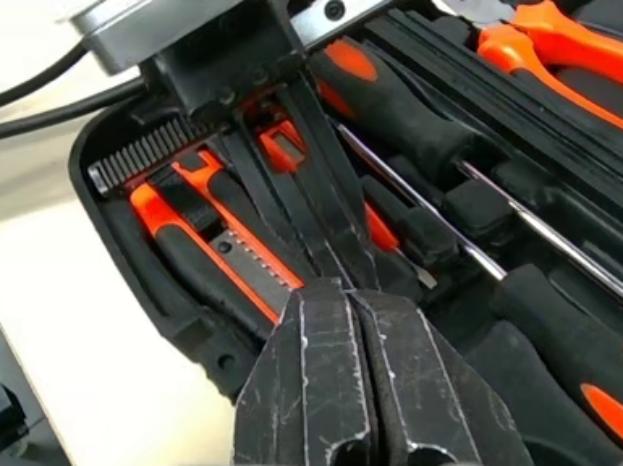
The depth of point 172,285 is 21.0 cm.
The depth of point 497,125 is 23.9 cm.
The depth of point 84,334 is 22.2 cm.
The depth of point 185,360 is 21.3 cm.
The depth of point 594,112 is 23.7 cm.
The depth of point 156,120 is 26.0 cm.
